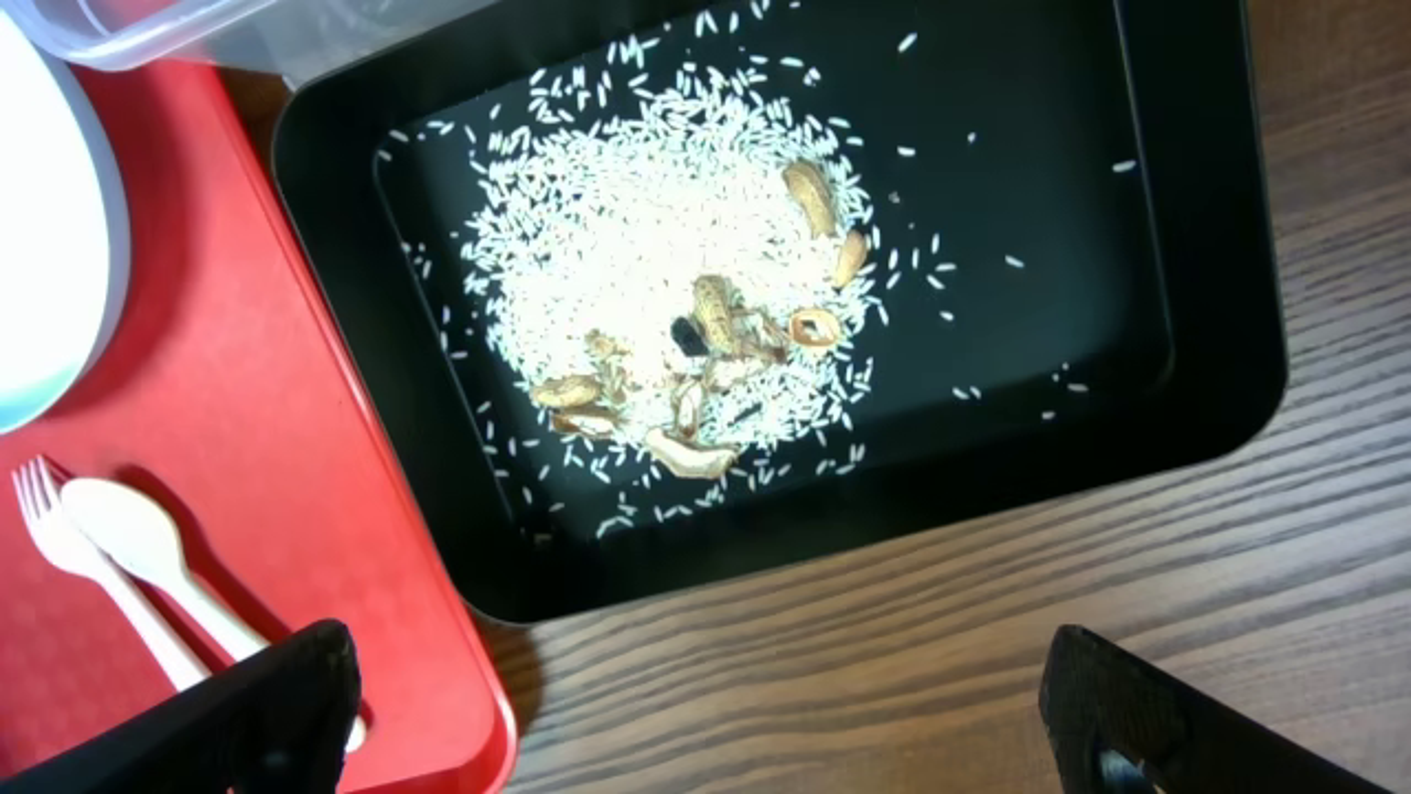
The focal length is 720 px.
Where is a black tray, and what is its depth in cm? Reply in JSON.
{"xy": [1090, 84], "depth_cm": 22.1}
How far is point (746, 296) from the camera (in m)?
0.245
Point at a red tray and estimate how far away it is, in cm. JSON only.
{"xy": [217, 415], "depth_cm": 28.2}
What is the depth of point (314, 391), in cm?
27.5
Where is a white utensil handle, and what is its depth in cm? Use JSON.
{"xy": [148, 625], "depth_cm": 30.6}
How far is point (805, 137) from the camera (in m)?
0.232
